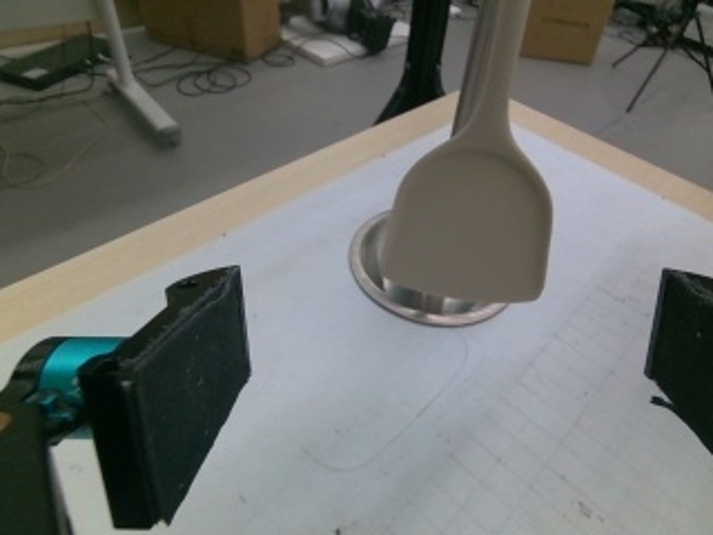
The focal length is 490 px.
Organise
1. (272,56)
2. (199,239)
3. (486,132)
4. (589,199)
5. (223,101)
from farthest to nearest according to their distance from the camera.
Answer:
1. (272,56)
2. (223,101)
3. (589,199)
4. (199,239)
5. (486,132)

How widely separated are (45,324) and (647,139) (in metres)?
2.257

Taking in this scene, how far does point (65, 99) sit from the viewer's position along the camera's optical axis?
182.7 centimetres

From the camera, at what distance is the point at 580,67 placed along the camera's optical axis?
2.470 meters

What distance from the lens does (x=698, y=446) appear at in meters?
0.308

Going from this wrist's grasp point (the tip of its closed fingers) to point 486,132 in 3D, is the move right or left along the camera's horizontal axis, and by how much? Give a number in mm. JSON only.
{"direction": "right", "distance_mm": 50}

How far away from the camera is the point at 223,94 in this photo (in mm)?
1938

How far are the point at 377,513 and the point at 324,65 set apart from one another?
219.9 cm

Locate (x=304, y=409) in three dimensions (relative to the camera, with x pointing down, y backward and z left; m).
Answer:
(0.092, -0.318, 0.033)

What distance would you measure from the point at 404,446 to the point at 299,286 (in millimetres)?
153

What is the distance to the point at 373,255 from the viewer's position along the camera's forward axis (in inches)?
16.51

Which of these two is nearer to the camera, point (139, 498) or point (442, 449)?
point (139, 498)

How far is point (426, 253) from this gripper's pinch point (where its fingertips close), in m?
0.178

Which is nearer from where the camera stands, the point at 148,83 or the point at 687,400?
the point at 687,400

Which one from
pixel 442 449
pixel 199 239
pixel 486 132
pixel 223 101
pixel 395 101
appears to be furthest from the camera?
pixel 223 101

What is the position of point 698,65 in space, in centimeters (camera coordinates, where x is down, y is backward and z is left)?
(-118.0, -263.6, -199.6)

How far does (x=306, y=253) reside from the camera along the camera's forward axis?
42.2 cm

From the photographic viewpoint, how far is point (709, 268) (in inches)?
17.28

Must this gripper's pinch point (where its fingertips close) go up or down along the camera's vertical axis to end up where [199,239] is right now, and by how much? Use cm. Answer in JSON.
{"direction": "up", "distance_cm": 3.2}

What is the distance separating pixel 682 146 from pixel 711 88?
0.729m

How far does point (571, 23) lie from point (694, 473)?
2.656 metres

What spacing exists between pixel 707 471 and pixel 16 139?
6.373ft

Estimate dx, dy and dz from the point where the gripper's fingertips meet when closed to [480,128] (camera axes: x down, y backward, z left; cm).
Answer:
(-8.2, -14.2, -4.7)

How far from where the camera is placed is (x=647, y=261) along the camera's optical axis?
1.443 ft

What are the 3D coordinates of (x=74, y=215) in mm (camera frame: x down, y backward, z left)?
(-144, -1392, 768)

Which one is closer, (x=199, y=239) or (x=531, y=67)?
(x=199, y=239)

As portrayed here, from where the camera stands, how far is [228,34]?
6.884 ft
